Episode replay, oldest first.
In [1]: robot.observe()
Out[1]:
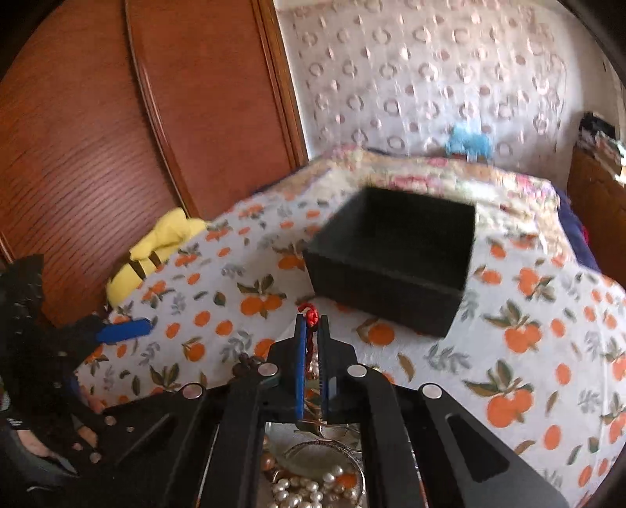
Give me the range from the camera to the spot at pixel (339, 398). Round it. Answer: 7 cm
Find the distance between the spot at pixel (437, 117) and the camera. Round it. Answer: 144 cm
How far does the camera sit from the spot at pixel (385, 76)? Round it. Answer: 141 cm
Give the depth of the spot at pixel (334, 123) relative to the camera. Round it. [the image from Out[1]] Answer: 192 cm
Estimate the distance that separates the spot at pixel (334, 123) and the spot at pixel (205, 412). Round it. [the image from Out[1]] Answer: 229 cm
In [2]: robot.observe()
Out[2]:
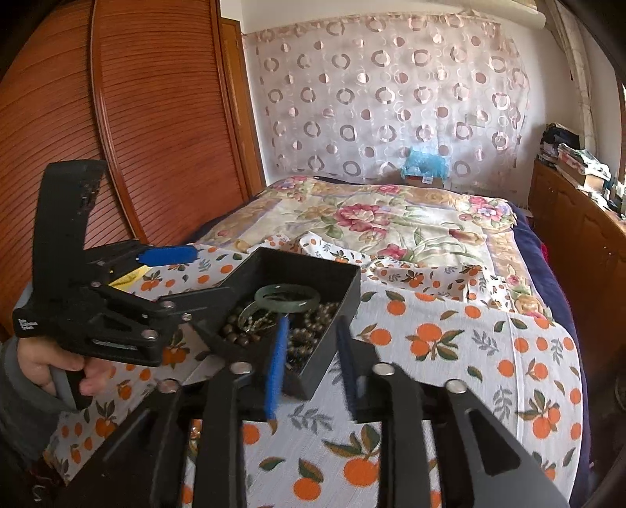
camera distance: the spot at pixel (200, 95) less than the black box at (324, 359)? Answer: No
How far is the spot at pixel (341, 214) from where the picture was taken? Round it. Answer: 108 cm
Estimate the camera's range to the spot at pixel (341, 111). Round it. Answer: 167 cm
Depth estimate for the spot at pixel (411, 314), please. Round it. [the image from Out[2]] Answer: 24 cm
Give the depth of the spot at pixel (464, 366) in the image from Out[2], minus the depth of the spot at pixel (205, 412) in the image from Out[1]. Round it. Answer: 12 cm
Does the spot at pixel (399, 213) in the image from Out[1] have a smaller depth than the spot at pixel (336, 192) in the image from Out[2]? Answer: Yes
